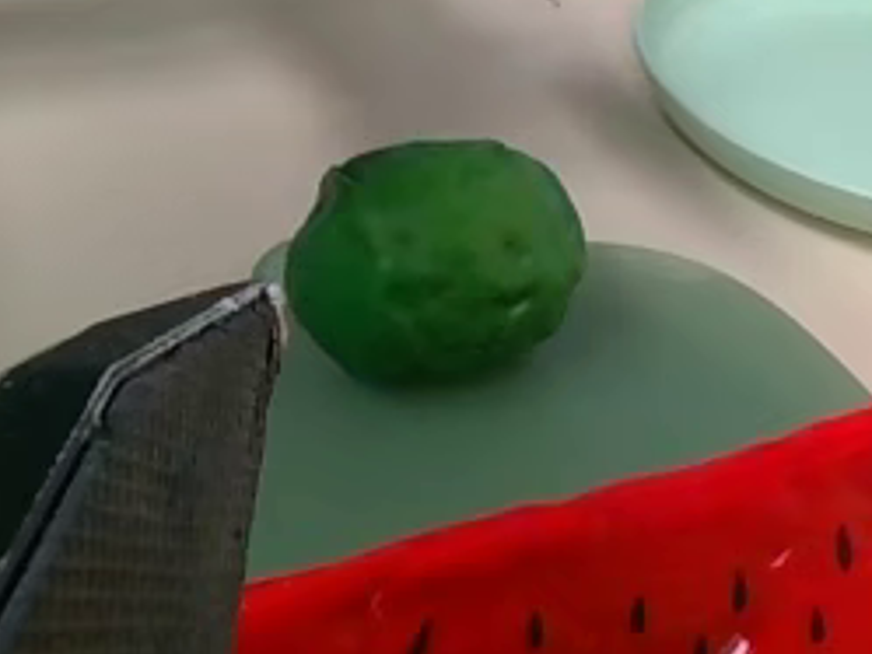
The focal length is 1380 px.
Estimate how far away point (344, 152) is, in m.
0.413
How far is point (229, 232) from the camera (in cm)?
37.1
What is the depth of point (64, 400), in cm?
7.2
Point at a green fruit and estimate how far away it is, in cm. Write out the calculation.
Position in the image: (439, 257)
Opposite edges: (284, 270), (582, 255)
Apparent span = √((582 - 284)² + (270 - 255)²) = 298 px
Actual span ≈ 6.9 cm
Depth = focal length × actual span / apparent span = 1380 × 6.9 / 298 = 32.0 cm
